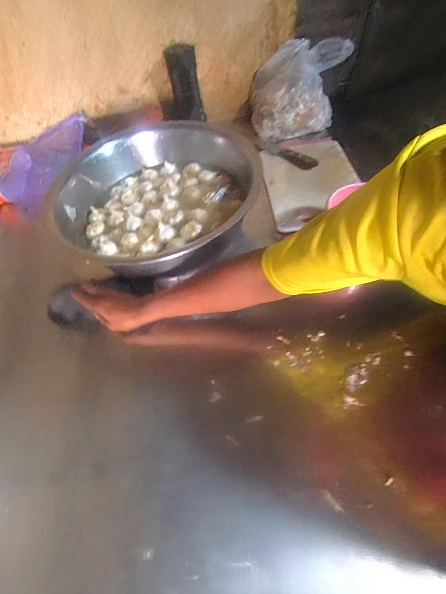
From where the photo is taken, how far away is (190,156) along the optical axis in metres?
0.70

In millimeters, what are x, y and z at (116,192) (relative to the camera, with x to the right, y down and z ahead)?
(-270, -265, 654)

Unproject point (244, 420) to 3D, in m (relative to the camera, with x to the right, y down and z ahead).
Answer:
(0.036, 0.207, 0.432)

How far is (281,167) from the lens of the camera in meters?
0.72

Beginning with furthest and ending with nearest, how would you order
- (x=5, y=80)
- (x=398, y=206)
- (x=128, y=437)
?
(x=5, y=80) > (x=128, y=437) > (x=398, y=206)

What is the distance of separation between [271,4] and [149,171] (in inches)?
21.90

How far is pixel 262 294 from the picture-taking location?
0.40 meters

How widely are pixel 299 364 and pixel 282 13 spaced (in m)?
0.97

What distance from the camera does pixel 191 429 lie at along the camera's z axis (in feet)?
1.43

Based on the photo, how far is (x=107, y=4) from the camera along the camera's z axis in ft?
2.19

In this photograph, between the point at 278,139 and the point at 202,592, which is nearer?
the point at 202,592

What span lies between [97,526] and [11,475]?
0.655 ft

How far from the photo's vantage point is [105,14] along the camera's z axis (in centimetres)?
68.6

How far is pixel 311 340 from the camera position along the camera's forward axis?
0.48m

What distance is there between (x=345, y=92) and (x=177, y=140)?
0.60 m

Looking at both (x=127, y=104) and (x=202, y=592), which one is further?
(x=127, y=104)

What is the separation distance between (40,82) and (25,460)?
1018 millimetres

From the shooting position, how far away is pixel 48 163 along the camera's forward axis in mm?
891

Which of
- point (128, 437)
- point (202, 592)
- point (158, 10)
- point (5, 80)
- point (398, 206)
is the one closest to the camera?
point (398, 206)

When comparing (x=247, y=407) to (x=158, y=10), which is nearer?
(x=247, y=407)

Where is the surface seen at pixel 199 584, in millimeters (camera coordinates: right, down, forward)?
(-30, 373, 333)

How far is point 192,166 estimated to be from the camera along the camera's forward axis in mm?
678

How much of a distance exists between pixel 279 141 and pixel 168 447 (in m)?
0.90
